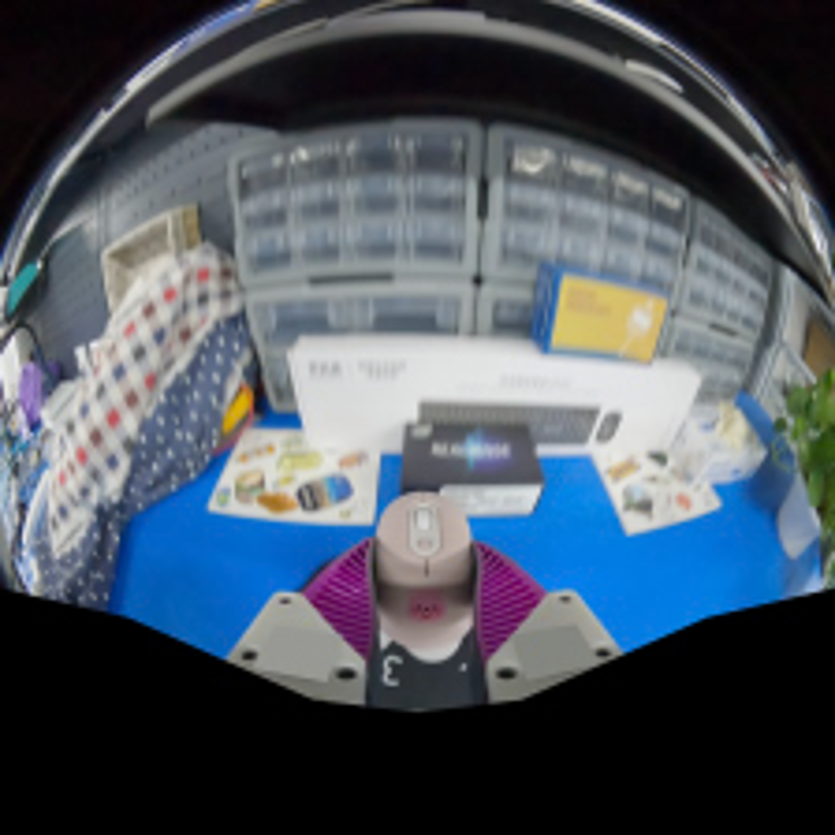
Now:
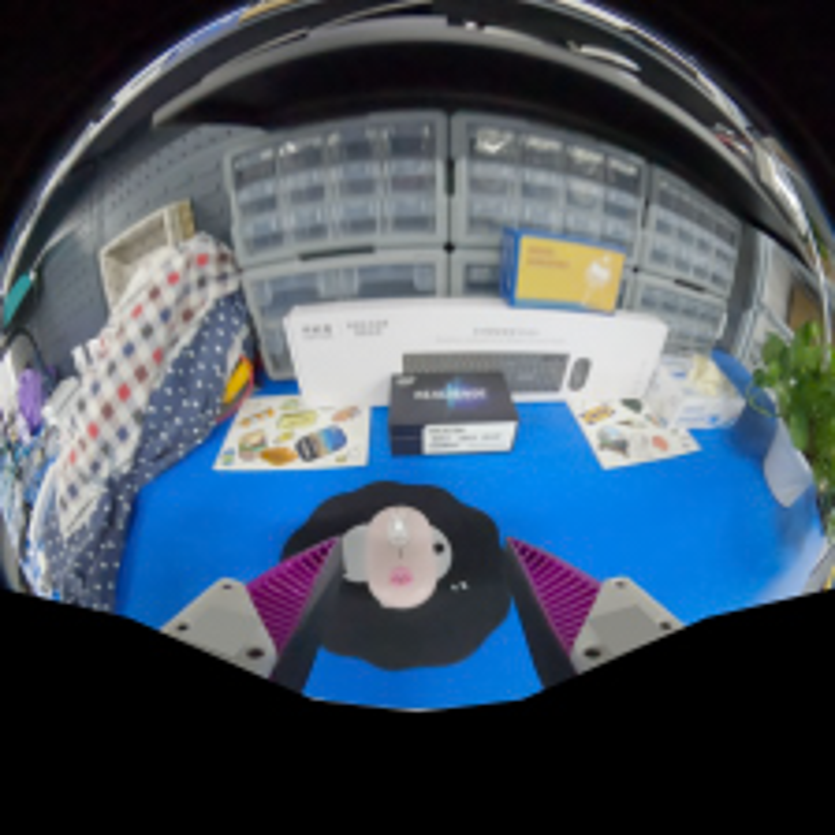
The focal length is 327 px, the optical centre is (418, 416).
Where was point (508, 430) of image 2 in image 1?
[532, 494]
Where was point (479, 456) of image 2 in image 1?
[497, 519]
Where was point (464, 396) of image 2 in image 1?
[486, 454]
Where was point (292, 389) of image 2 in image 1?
[296, 424]
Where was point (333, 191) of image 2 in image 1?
[348, 208]
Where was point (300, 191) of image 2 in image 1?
[311, 206]
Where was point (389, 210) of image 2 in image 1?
[412, 234]
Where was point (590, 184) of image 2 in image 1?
[634, 217]
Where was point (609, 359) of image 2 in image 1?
[640, 412]
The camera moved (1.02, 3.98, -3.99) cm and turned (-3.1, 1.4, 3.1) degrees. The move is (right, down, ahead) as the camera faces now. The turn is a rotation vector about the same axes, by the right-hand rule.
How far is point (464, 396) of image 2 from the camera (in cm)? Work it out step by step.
Same point in image 1: (486, 454)
Lens distortion: small
Corrected for the turn = (486, 454) rotated by (3.1, -1.4, -3.1) degrees = (479, 433)
Disparity in y = 433 - 396 = 37 px
Pixels from centre = 433 - 416 = 17 px
Depth = (focal length * move down - pixels from centre * move ahead) / disparity = (327 * 3.98 - 17 * (-3.99)) / 37 = (1301.46 - (-67.83)) / 37 = 1369.29 / 37 = 37.0 cm
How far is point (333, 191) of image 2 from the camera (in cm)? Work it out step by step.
Same point in image 1: (348, 208)
Lens distortion: too large to triangulate
Depth by eye ~ 31.9 cm
